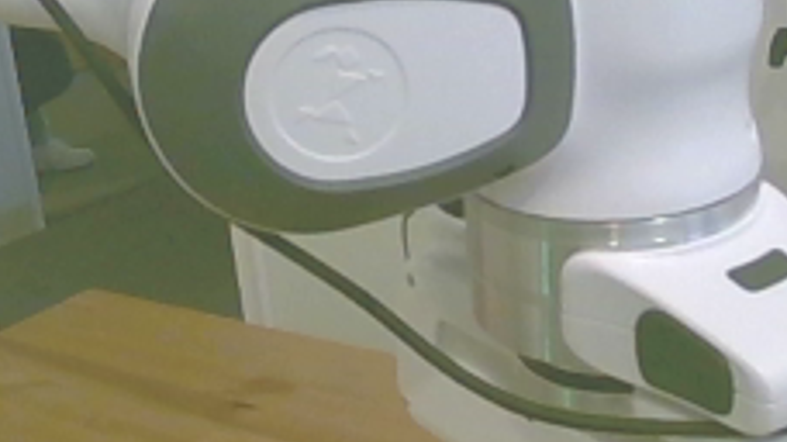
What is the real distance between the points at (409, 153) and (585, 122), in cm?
5.4
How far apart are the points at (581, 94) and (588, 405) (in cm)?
11.7
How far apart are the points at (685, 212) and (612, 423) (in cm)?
8.2
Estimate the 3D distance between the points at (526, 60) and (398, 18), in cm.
3.4
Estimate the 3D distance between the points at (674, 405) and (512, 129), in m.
0.094
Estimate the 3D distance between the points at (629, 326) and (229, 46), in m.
0.134
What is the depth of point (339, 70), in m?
0.324
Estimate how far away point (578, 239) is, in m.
0.368
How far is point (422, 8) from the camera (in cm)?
31.9
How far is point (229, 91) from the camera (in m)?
0.324
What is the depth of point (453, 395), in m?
0.479
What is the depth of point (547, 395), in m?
0.436
